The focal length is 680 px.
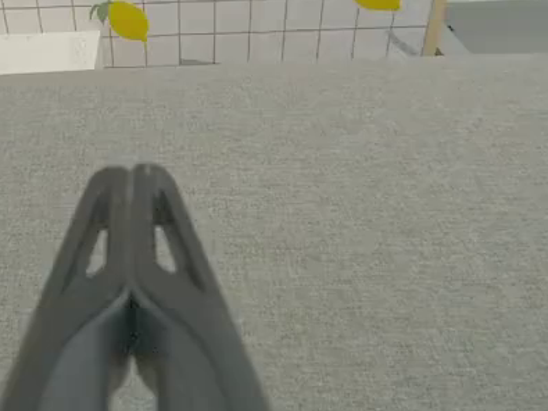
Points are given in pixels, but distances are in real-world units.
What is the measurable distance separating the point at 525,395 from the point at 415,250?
7.2 cm

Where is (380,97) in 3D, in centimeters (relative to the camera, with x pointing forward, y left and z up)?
(41.5, -6.0, 6.3)

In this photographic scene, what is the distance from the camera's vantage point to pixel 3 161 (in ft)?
1.124

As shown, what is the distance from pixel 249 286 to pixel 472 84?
22.1 cm

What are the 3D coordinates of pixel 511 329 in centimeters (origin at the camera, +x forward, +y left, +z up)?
(28.6, -8.5, -4.5)

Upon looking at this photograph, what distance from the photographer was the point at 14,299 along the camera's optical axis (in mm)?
270

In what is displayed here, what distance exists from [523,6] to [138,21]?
669mm

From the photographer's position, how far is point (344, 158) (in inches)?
14.28

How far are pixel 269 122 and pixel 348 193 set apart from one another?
7.1cm

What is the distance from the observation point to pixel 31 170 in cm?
33.7

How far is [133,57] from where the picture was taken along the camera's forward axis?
37.99 inches

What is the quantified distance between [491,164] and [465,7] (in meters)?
0.923

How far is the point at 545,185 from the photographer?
0.356 metres

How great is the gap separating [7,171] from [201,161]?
0.332 feet

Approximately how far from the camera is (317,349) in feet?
0.883

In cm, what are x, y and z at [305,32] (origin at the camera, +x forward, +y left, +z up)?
(98.5, -4.4, 24.6)

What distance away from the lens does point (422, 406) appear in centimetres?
25.6

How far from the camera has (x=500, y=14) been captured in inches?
48.52
